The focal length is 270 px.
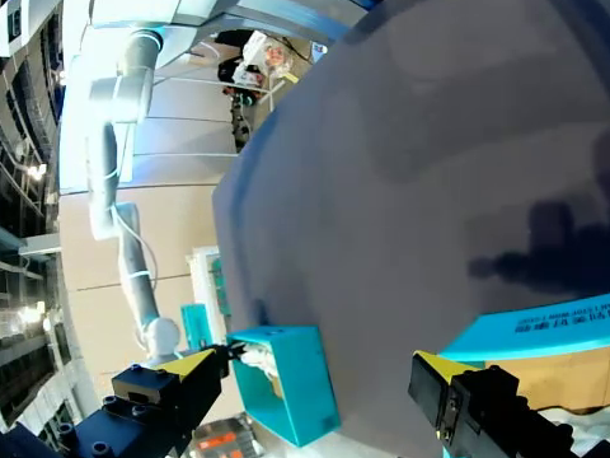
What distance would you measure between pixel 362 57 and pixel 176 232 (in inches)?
86.75

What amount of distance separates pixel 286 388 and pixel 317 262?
309mm

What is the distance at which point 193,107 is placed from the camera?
8.506 ft

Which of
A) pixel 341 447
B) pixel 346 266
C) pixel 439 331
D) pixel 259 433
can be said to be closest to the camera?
pixel 439 331

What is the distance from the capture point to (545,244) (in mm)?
243

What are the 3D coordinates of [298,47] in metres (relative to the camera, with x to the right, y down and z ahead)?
(-0.077, -1.595, 1.970)

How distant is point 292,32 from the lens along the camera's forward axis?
0.800m

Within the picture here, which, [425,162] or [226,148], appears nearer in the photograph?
[425,162]

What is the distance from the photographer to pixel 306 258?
0.668 metres

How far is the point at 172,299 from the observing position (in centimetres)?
215.3

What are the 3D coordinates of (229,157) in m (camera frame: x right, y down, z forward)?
(-0.788, -0.758, 2.670)

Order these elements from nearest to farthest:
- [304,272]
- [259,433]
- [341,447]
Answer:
[304,272] < [341,447] < [259,433]

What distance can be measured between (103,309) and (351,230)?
228.2 centimetres

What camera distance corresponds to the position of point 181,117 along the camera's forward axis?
2483 millimetres

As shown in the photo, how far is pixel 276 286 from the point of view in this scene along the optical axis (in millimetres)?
802

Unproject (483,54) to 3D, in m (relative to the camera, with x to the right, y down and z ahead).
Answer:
(0.267, -0.280, 0.279)

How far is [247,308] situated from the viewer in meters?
1.014

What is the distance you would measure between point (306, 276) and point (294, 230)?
0.125 metres

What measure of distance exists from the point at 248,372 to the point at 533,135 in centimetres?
100.9

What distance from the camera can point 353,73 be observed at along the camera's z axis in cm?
50.2

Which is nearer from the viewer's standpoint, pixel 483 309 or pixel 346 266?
pixel 483 309

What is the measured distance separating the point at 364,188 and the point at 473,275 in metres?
0.260

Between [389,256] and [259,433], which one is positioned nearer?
[389,256]
